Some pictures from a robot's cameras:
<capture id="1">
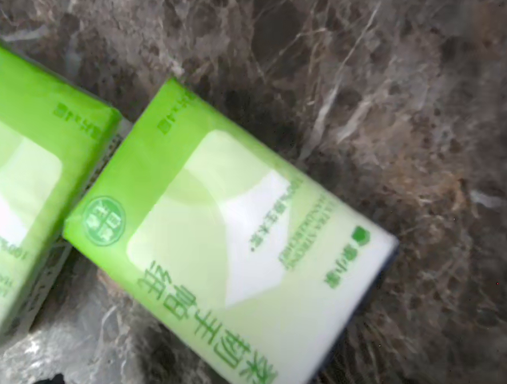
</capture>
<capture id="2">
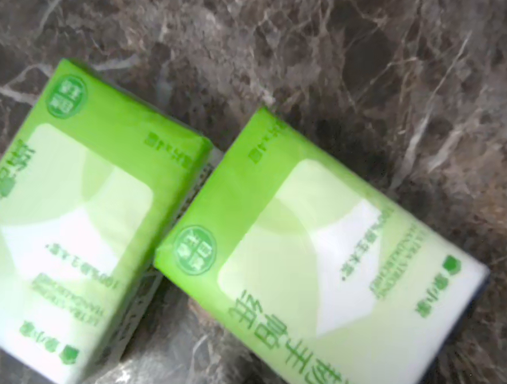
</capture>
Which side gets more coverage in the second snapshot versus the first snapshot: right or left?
Left
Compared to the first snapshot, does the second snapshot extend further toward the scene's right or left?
Left
